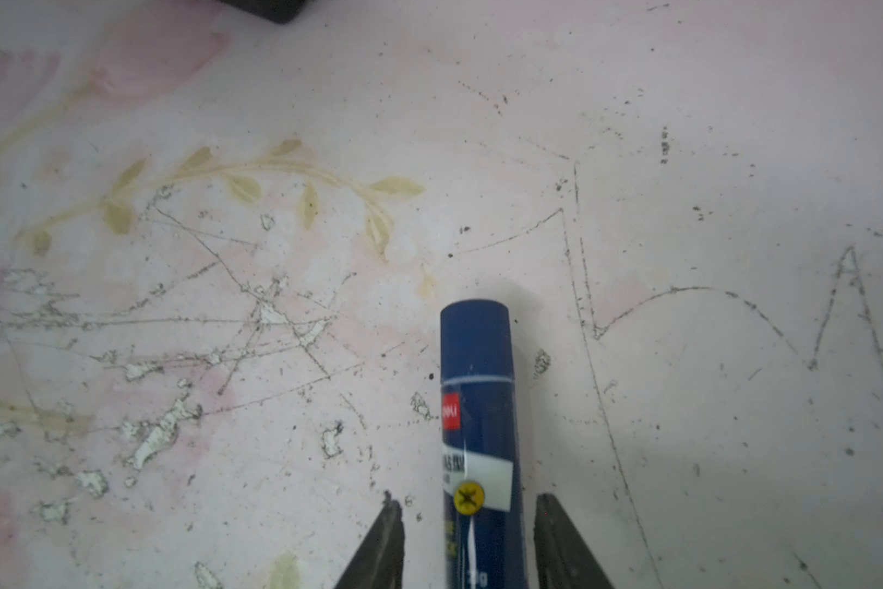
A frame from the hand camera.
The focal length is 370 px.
[request] Ignoring left-right and up-down, how far ahead of the fingers along the gripper's axis is the glue stick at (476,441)? Measure in centimetres.
[reply] Approximately 2.1 cm
[request] wrist cam: the glue stick above or below the jaws' center line, how far
Measure in centimetres.
[reply] 0.4 cm up
